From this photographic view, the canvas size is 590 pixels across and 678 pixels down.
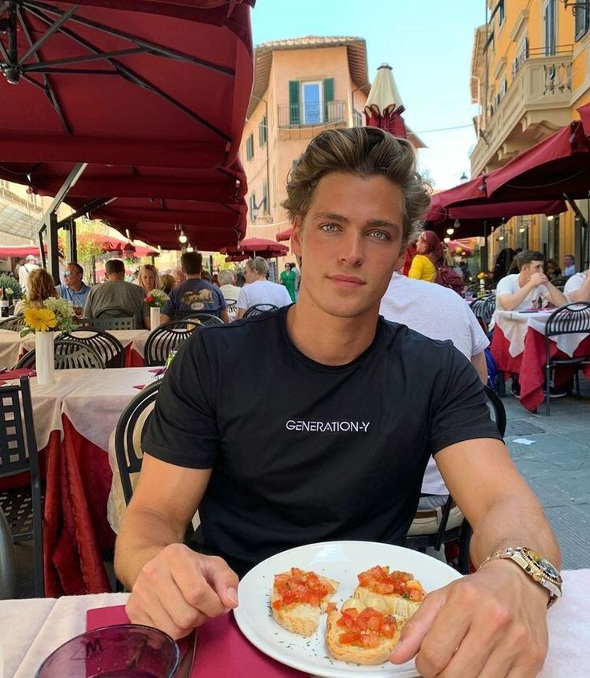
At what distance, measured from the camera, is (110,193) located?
6.33 metres

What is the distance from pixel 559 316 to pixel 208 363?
5420 mm

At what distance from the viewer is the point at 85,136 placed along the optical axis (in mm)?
4492

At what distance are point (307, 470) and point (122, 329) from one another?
612cm

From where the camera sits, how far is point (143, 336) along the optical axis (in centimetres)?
602

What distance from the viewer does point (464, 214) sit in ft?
37.0

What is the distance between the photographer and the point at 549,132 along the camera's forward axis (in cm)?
1376

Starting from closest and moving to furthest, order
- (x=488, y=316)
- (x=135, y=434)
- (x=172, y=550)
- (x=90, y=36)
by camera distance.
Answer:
(x=172, y=550) < (x=135, y=434) < (x=90, y=36) < (x=488, y=316)

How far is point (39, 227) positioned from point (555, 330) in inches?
269

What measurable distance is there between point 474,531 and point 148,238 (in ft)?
40.0

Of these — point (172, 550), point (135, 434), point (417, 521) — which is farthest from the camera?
point (135, 434)

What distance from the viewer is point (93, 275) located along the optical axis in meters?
26.7

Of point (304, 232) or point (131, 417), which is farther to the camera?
point (131, 417)

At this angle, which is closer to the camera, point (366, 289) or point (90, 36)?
point (366, 289)

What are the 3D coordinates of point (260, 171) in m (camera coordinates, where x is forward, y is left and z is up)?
(33.00, 2.09, 10.15)

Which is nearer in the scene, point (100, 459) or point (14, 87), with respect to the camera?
point (100, 459)

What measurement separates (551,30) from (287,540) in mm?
16402

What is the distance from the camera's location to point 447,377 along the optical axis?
1.53 m

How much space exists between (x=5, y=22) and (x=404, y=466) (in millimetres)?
3783

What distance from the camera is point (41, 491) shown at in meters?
3.02

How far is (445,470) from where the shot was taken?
1459 mm

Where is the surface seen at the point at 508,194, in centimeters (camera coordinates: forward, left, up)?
(856, -336, 227)

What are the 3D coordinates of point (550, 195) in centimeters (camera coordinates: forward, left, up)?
(878, -412, 231)
